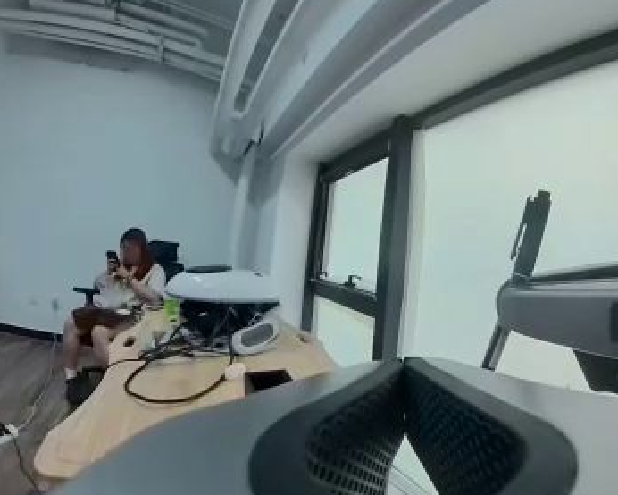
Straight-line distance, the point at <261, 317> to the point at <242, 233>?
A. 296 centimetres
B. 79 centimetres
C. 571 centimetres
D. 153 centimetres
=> D.
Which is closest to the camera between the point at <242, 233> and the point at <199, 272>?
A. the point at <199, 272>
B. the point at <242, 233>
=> A.
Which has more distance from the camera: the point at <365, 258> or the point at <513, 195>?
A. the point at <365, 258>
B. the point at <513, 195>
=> A.
